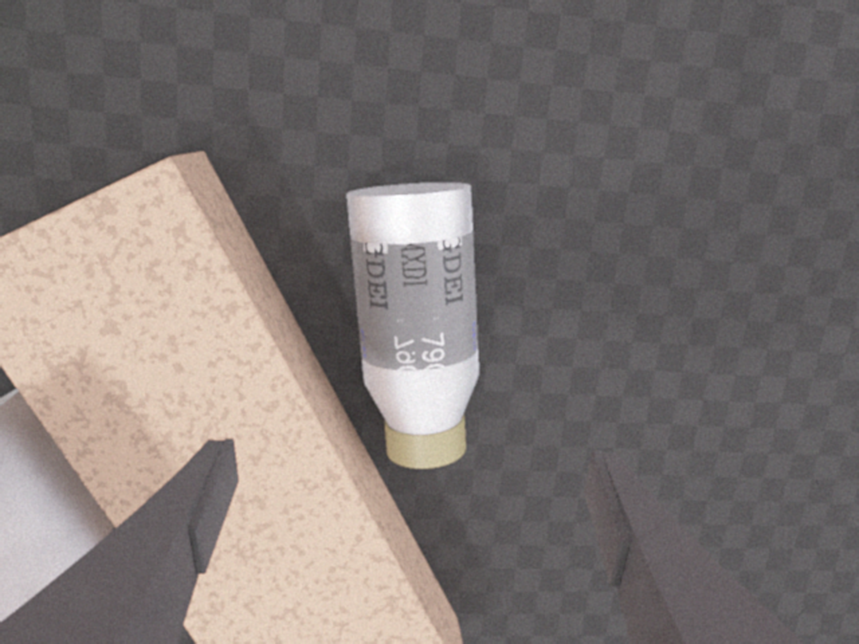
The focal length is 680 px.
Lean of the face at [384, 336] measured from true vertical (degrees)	52 deg
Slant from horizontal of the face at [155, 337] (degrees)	0 deg
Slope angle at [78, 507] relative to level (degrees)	90 deg
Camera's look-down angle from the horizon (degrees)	73 deg
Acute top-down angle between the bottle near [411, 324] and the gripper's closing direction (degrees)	84 deg
